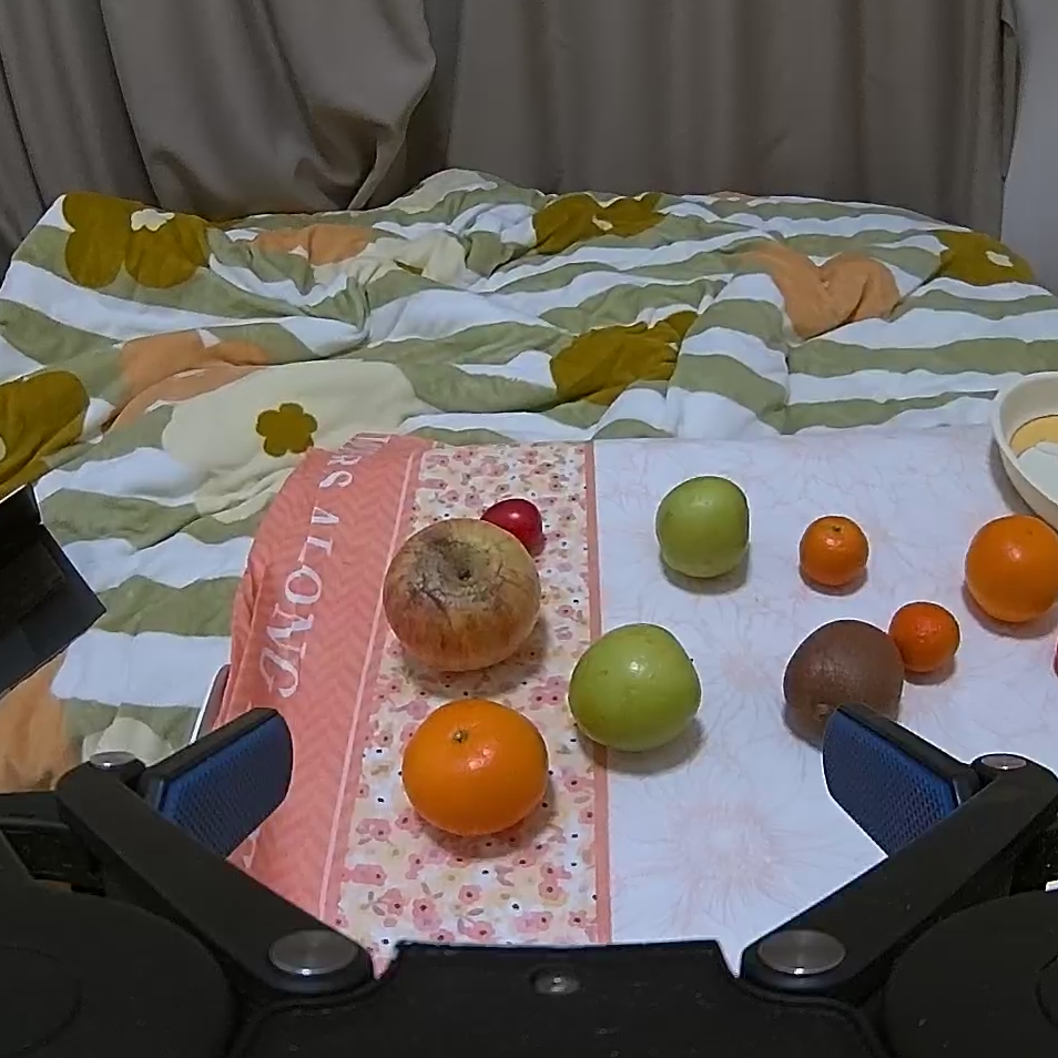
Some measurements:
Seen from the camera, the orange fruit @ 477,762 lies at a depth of 0.312 m.
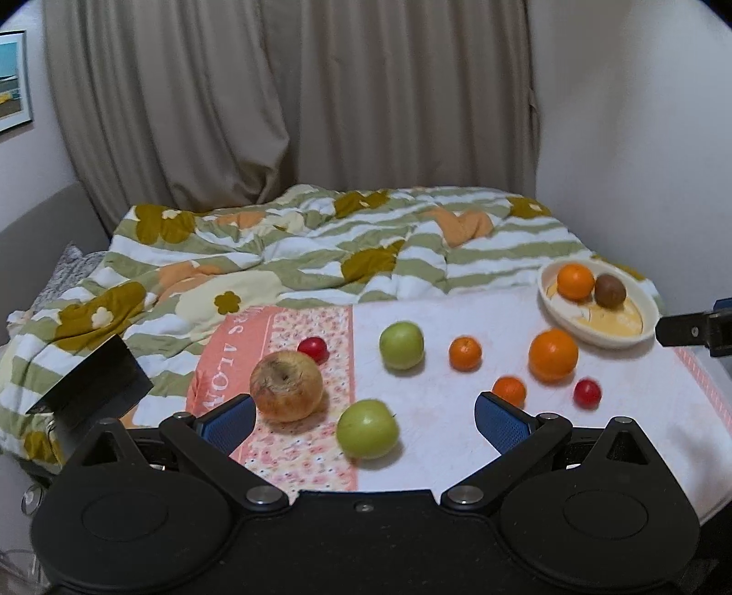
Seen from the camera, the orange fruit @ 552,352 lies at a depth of 0.323 m.
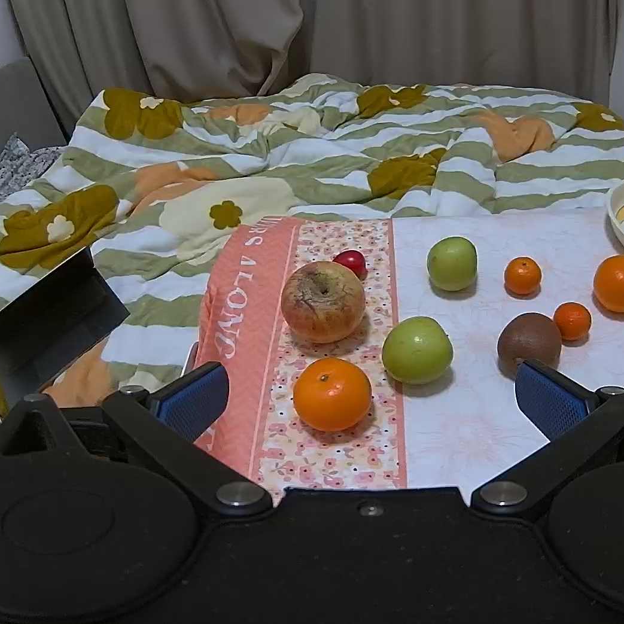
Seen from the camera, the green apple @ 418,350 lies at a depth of 0.334 m.
